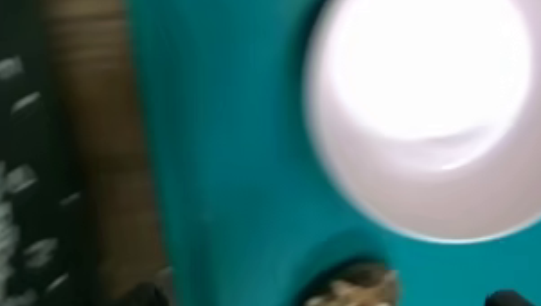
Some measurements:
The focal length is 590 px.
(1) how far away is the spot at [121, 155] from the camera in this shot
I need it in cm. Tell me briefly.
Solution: It's about 25.5 cm away.
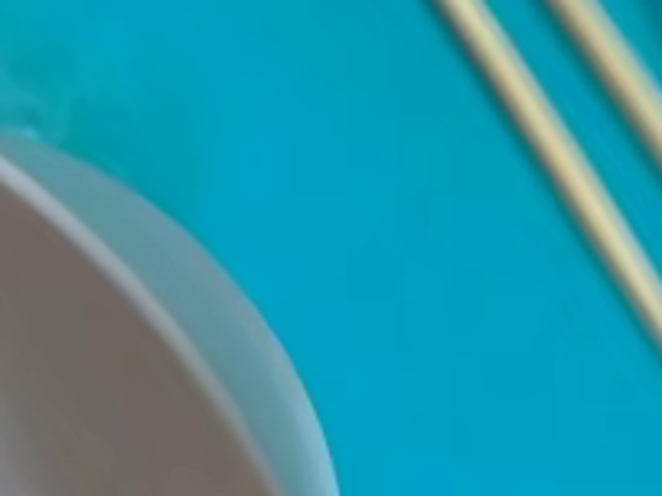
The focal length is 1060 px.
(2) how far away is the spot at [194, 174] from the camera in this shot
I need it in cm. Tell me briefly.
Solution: It's about 19.2 cm away.
